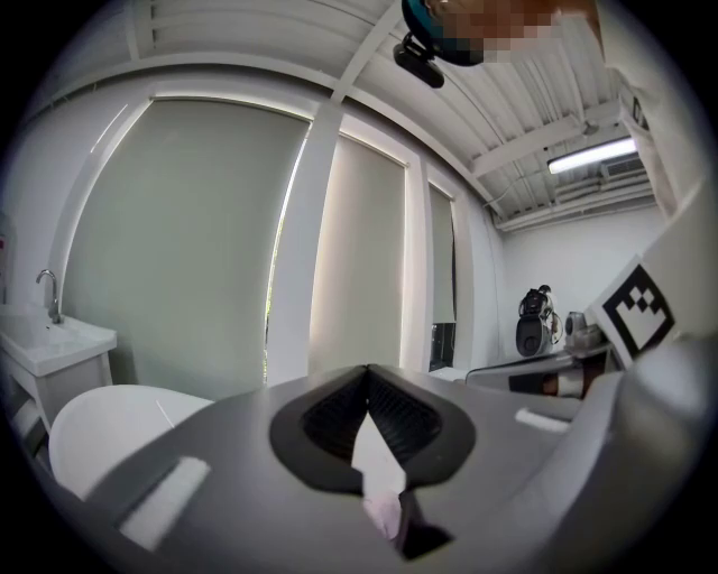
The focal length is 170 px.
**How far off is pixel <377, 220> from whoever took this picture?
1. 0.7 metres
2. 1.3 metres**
2.

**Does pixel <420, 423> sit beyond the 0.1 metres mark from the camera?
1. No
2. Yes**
1.

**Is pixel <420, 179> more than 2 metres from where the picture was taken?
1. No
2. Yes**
1.

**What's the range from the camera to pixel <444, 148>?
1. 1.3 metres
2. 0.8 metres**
1.

